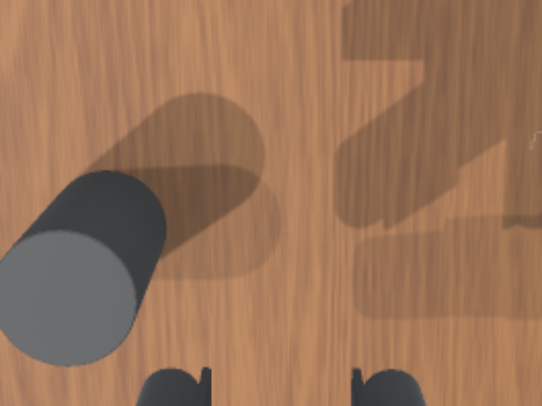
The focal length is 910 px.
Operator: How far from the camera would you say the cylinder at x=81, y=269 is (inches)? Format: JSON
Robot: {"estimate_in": 7.1}
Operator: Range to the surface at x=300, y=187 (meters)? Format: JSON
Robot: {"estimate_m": 0.228}
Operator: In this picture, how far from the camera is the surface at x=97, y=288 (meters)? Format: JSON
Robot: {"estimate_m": 0.182}
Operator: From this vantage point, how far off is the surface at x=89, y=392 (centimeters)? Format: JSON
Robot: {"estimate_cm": 24.4}
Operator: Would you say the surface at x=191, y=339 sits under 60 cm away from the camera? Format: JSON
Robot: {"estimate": true}
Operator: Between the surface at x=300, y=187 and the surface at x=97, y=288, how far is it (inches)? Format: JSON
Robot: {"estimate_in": 2.6}
